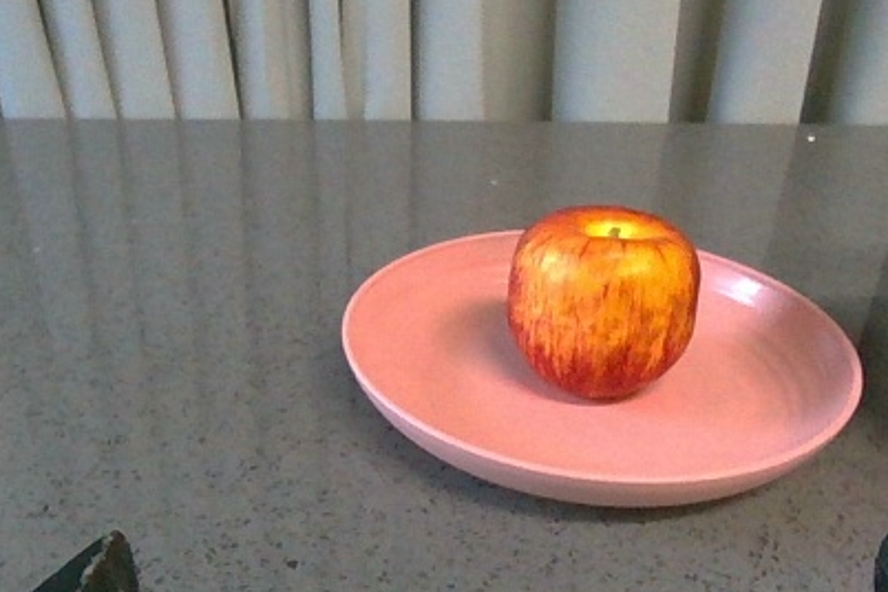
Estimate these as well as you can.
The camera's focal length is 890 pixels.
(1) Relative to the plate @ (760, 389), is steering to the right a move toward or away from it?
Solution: toward
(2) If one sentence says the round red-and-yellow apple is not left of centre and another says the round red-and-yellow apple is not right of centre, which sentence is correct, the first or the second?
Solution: the first
